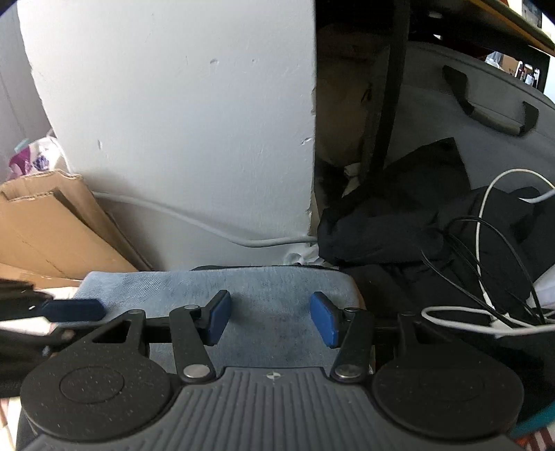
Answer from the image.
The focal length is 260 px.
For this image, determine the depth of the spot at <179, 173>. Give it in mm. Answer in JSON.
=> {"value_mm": 208}
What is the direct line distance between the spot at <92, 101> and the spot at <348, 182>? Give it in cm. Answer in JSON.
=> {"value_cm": 41.3}
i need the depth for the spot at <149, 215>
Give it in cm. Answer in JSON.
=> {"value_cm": 24.0}
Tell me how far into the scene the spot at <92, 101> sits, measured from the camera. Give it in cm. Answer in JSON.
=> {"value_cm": 14.7}
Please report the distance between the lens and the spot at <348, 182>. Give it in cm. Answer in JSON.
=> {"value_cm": 45.3}
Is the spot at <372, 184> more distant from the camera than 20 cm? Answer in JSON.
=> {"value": true}
